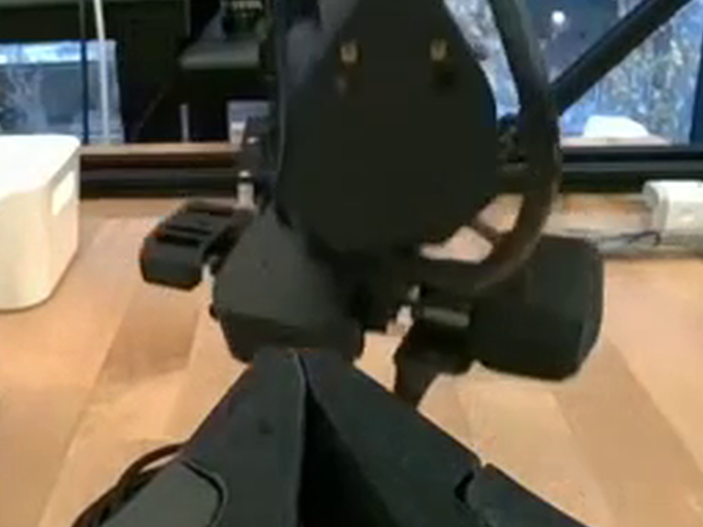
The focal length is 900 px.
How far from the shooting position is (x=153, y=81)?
105.2cm

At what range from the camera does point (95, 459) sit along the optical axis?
0.404m

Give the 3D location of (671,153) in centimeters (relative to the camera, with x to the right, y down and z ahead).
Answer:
(27.1, -9.6, 82.7)

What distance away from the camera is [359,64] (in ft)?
0.776

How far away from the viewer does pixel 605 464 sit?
1.382 ft

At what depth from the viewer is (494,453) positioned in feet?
1.397

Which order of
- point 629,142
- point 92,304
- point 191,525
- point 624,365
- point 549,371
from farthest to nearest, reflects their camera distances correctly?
point 629,142 > point 92,304 > point 624,365 > point 549,371 > point 191,525

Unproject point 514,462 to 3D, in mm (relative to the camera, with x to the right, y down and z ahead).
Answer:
(70, 88, 420)

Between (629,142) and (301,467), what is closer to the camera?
(301,467)

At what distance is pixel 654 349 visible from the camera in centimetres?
52.5

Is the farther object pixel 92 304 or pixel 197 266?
pixel 92 304

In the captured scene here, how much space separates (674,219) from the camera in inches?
26.65

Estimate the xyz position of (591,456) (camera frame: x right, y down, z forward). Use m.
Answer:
(0.105, 0.086, 0.428)

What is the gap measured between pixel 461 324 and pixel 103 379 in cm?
21.8

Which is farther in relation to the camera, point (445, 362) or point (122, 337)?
point (122, 337)

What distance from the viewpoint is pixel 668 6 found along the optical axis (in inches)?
28.83

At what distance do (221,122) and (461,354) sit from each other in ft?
2.586

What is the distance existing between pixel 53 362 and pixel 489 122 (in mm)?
326

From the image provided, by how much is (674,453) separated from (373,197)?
0.248 m

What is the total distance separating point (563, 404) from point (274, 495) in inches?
16.34

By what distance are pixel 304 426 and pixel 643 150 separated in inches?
31.37

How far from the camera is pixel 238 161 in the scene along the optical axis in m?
0.752

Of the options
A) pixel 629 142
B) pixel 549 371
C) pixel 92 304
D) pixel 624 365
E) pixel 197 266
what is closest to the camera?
pixel 549 371
